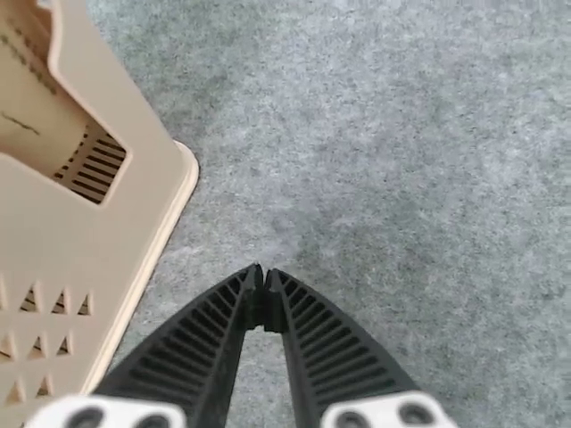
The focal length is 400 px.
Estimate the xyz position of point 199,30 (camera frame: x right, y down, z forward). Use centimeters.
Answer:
(-5.4, -10.4, 22.8)

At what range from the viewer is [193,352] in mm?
91

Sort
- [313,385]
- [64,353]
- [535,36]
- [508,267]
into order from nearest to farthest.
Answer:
[313,385] → [64,353] → [508,267] → [535,36]

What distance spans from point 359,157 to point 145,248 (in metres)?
0.109

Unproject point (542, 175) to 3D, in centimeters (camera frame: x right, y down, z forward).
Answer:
(11.6, -1.8, 18.8)

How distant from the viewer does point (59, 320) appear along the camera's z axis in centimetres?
13.8

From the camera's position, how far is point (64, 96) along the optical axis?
11.4 centimetres

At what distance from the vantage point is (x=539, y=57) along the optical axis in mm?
206

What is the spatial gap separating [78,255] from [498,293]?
167mm

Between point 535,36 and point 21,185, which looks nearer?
point 21,185

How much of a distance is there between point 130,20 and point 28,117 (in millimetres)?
160

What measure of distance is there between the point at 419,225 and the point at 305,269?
5.7cm

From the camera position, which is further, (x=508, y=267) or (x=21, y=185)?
(x=508, y=267)

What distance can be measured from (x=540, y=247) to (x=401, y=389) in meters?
0.133

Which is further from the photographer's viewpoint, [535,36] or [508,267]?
[535,36]

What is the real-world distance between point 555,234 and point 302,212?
0.373ft

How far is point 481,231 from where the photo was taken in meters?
0.183

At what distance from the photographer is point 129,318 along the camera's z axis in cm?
18.2

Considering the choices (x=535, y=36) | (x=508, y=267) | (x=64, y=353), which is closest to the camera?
(x=64, y=353)

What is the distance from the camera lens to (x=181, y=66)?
222 millimetres

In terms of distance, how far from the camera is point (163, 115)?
0.701 feet

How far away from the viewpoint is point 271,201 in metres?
0.194

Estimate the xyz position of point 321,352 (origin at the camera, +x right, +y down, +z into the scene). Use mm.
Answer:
(6, 32, 92)
